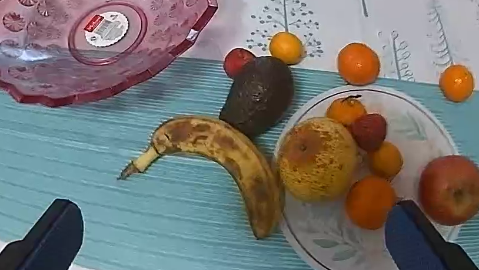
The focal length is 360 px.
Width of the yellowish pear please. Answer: About 69mm
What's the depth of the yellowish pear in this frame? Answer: About 274mm
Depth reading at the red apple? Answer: About 261mm
